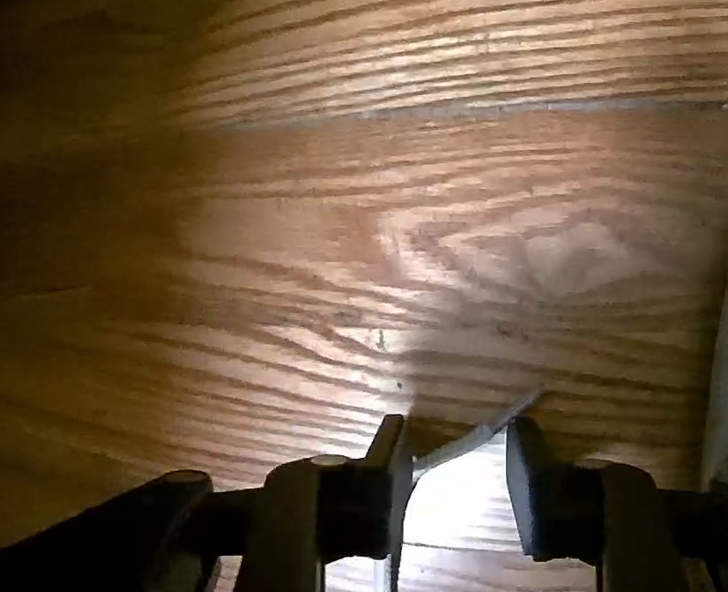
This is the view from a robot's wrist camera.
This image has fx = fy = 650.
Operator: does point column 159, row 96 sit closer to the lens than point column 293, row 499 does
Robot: no
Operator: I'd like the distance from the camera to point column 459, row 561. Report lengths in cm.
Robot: ~17.1 cm
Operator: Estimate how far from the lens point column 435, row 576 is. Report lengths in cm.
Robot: ~17.3 cm
